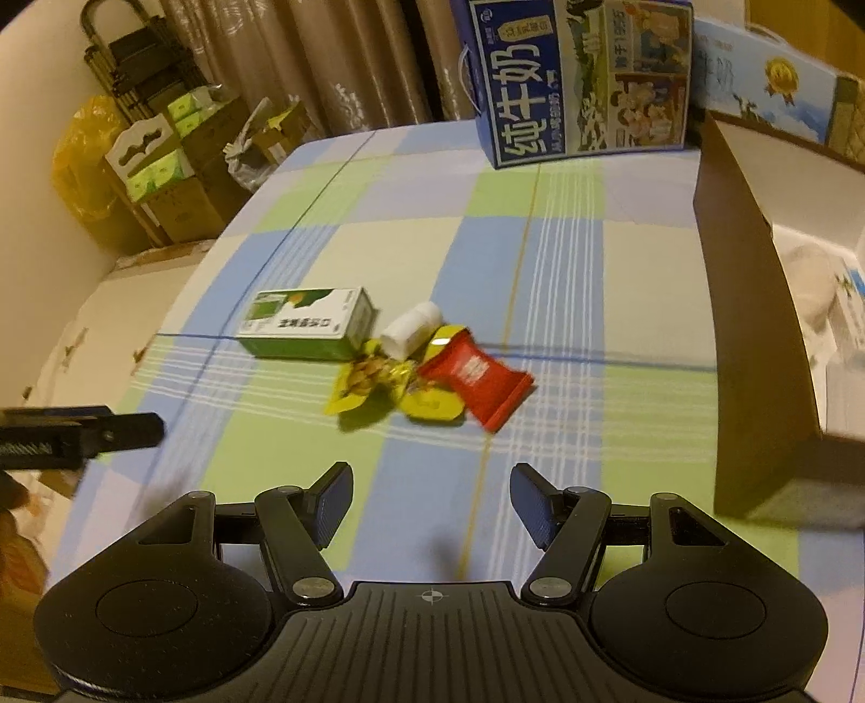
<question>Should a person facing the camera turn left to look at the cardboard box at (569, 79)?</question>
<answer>Yes</answer>
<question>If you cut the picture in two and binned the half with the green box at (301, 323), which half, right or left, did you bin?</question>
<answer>Left</answer>
